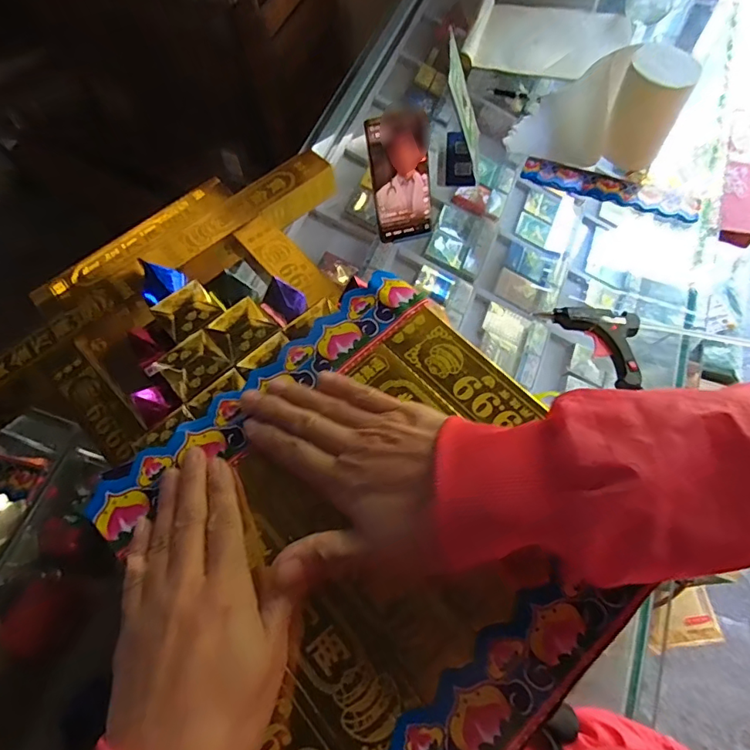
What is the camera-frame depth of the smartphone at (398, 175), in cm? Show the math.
Edge pixels: (394, 110), (409, 237)
True size parallel to the image plane ≈ 16.5 cm
Size in pixels = √((409 - 394)² + (237 - 110)²) = 128 px
Focal length ≈ 500 px
Depth = focal length · true size / size in pixels = 500 · 16.5 / 128 = 64.5 cm
